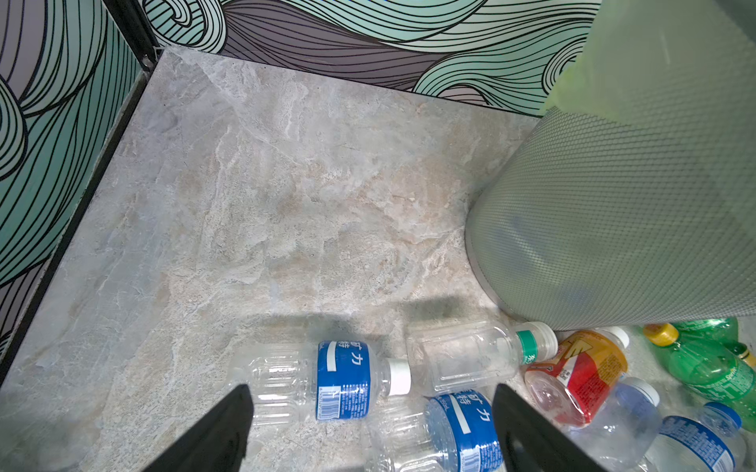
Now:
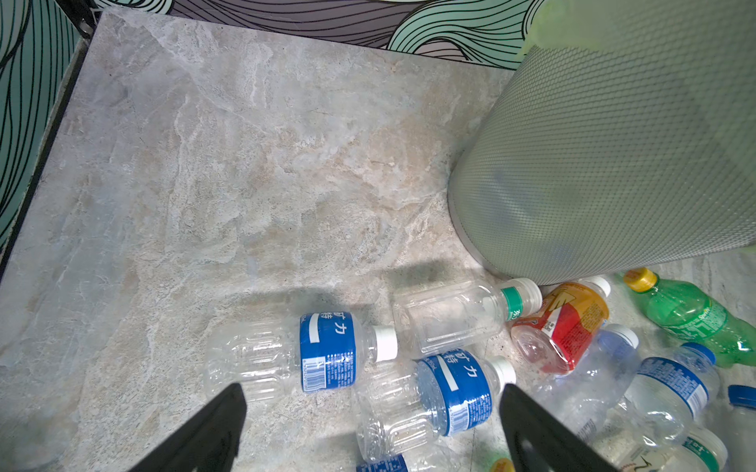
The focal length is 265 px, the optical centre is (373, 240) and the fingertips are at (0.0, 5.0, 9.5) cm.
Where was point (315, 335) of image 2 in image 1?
[332, 363]
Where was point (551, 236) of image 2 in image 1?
[568, 284]
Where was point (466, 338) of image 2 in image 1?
[480, 379]
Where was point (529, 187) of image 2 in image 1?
[546, 236]
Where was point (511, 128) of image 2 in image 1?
[531, 178]
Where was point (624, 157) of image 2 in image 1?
[642, 219]
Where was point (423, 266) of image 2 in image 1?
[438, 301]
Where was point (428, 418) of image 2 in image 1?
[438, 460]
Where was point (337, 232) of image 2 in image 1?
[357, 261]
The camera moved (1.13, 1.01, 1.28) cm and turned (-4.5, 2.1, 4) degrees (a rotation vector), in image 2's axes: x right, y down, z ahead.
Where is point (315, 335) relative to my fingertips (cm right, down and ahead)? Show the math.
In image 1: (332, 363)
Lens distortion: small
With the camera's turn undone = (332, 363) rotated by (4.5, -2.1, -4) degrees = (331, 342)
Shift in x = 331 − 315 = 16 px
Pixels from centre = 331 − 373 = -42 px
Depth = (focal length × move right − pixels from centre × move ahead) ÷ shift = (265 × 1.13 − (-42) × 1.28) ÷ 16 = (299.45 − (-53.76)) ÷ 16 = 353.21 ÷ 16 = 22.1 cm
Right of the camera ≈ -4.8 cm
Down from the camera ≈ 7.4 cm
Offset = (right, down, depth) − fingertips = (-4.8, 7.4, 22.1) − (0.0, 5.0, 9.5) = (-4.8, 2.4, 12.6) cm
Would closing now pinch that exact spot? no
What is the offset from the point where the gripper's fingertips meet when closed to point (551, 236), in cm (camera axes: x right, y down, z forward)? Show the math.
In image 1: (568, 284)
Lens distortion: small, but non-square pixels can throw off triangulation
Depth ≈ 25.6 cm
Right of the camera = (x − centre x) × depth ÷ focal length = (551 − 373) × 25.6 ÷ 265 = 17.2 cm
Down from the camera = (y − centre y) × depth ÷ focal length = (236 − 240) × 25.6 ÷ 265 = -0.4 cm
Offset = (right, down, depth) − fingertips = (17.2, -0.4, 25.6) − (0.0, 5.0, 9.5) = (17.2, -5.4, 16.1) cm
Would closing now pinch that exact spot? no
